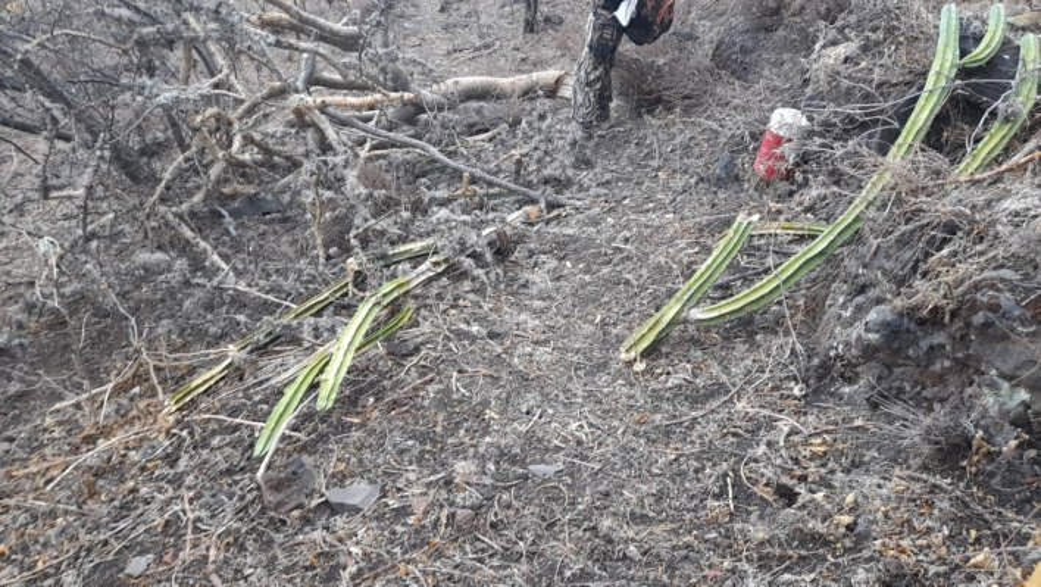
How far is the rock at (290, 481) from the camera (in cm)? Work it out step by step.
Edge pixels: (262, 485), (317, 485)
Actual span ≈ 18.3 cm
Apparent span = 317 - 262 = 55 px
Focal length ≈ 770 px
Depth = focal length · actual span / apparent span = 770 · 18.3 / 55 = 256.2 cm
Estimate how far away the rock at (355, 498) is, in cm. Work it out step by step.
Edge pixels: (327, 502), (380, 489)
Actual span ≈ 17.9 cm
Apparent span = √((380 - 327)² + (502 - 489)²) = 55 px
Depth = focal length · actual span / apparent span = 770 · 17.9 / 55 = 250.6 cm
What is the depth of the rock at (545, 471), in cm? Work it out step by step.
Edge pixels: (527, 471), (564, 469)
Actual span ≈ 11.9 cm
Apparent span = √((564 - 527)² + (471 - 469)²) = 37 px
Depth = focal length · actual span / apparent span = 770 · 11.9 / 37 = 247.6 cm
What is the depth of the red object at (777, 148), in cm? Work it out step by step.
Edge pixels: (793, 108), (766, 181)
Actual span ≈ 37.3 cm
Apparent span = √((793 - 766)² + (181 - 108)²) = 78 px
Depth = focal length · actual span / apparent span = 770 · 37.3 / 78 = 368.2 cm
